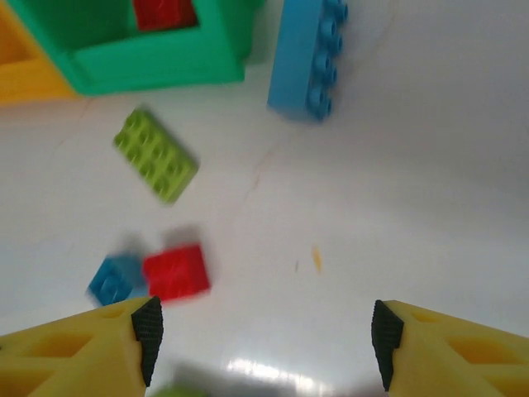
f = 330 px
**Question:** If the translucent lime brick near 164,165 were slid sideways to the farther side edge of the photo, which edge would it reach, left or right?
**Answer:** Right.

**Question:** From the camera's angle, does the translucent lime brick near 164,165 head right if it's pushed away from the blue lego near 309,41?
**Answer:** No.

